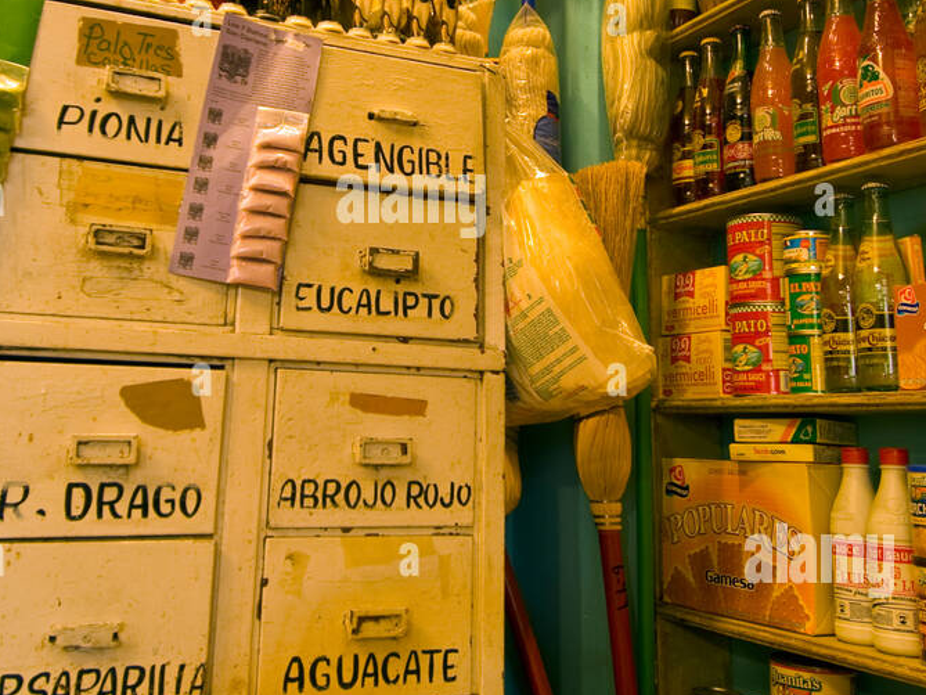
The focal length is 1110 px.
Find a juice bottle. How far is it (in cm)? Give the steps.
Location: (893, 558)
Edges: (889, 447), (894, 651)
Span in the image = sqrt((894 - 889)^2 + (651 - 447)^2) = 204 px
Actual span: about 23.1 cm
Distance = focal length * actual span / span in the image = 1110 * 23.1 / 204 = 125.7 cm
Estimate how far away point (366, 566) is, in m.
1.099
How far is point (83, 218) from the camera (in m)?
1.044
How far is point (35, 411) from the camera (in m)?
1.003
